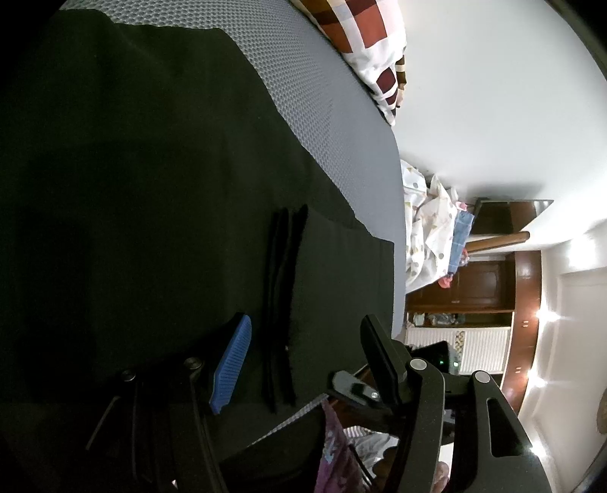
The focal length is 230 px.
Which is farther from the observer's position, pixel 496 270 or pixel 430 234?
pixel 496 270

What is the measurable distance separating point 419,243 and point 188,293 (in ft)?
3.15

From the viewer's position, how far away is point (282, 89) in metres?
0.17

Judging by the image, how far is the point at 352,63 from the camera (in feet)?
1.01

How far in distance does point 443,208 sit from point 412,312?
3.31 meters

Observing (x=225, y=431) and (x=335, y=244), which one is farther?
(x=335, y=244)

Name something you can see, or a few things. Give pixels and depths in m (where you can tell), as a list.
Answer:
- checked pillow (372, 49)
- wooden cabinet (486, 281): 3.018 m
- grey mattress (323, 114): 0.227 m

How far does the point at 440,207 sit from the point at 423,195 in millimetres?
93

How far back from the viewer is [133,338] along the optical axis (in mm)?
72

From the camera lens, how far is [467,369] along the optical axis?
9.784ft

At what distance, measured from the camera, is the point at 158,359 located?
79mm

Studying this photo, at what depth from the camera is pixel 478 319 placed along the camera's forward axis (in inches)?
122.01

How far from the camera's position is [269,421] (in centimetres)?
13.2

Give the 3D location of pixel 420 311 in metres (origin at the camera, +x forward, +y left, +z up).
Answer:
(3.604, -1.978, -0.946)

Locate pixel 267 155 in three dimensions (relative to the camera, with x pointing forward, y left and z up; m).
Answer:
(0.140, 0.025, 0.065)

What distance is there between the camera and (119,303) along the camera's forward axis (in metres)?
0.07

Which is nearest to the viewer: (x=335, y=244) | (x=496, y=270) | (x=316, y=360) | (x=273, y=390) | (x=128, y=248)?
(x=128, y=248)

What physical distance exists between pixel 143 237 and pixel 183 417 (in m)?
0.07
